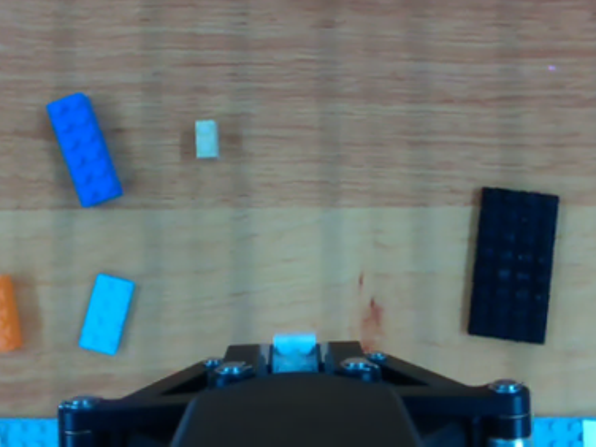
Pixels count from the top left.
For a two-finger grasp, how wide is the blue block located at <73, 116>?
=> Looks like 0.019 m.
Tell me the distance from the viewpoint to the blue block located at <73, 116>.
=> I'd say 0.314 m.
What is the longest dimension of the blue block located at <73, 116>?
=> close to 0.049 m
